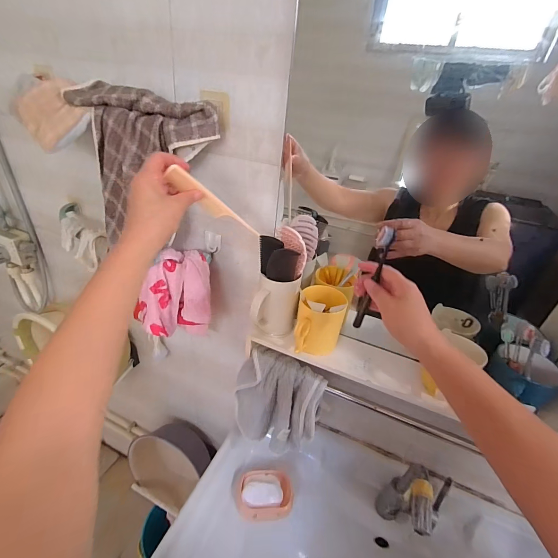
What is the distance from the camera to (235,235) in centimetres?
64.4

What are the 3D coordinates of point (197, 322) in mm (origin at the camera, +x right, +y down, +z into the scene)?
(-176, 93, 654)

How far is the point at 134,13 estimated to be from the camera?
50.8 cm

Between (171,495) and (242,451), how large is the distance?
537 millimetres

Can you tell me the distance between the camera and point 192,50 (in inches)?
19.65

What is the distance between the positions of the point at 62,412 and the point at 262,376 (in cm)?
39.6

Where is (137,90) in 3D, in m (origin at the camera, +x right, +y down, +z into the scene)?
(-0.238, -0.317, 0.508)

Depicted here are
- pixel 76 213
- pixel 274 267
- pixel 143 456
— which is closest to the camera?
pixel 274 267

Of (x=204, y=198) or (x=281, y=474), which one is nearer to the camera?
(x=204, y=198)

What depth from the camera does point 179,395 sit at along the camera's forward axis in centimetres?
101.7

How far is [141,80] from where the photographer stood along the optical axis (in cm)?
53.9

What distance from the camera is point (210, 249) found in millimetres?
655

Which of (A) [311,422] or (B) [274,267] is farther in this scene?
(A) [311,422]

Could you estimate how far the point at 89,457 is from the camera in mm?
258

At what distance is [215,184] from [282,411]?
485mm

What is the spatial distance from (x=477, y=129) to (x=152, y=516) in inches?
61.89

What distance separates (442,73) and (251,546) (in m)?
2.656

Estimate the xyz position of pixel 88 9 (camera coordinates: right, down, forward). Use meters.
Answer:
(-0.334, -0.472, 0.530)

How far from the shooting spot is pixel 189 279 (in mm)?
621

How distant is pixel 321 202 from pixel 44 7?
0.709 metres

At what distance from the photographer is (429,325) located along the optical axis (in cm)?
34.6

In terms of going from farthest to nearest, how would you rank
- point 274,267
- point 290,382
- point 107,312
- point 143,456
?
1. point 143,456
2. point 290,382
3. point 274,267
4. point 107,312
